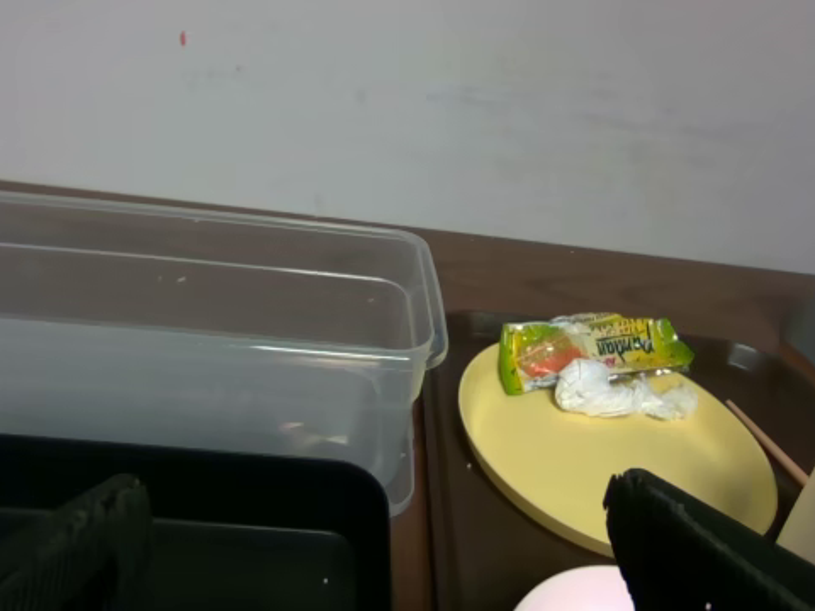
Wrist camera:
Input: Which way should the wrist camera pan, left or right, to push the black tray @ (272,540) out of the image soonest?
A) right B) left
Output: A
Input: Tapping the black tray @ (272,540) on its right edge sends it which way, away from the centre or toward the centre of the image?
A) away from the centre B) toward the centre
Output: A
